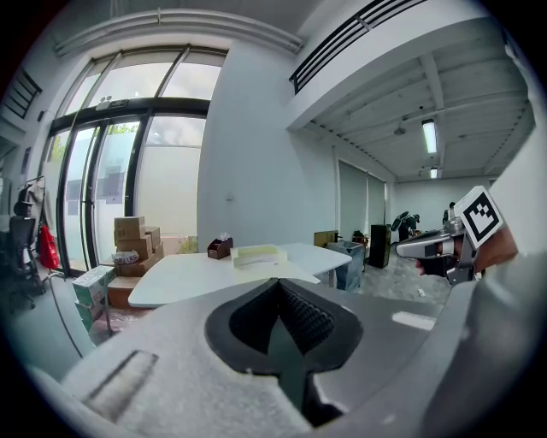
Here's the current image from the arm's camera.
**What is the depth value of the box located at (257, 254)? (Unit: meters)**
The depth is 0.860 meters.

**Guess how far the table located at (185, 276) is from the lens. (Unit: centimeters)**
It's roughly 49.9 centimeters from the lens.

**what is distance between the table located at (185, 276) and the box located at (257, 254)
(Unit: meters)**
Looks like 0.470 meters.

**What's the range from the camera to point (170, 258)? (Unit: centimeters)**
Estimated at 69.0 centimeters.

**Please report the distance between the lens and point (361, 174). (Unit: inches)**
Roughly 124.0 inches from the viewpoint.

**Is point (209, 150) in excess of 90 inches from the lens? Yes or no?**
no

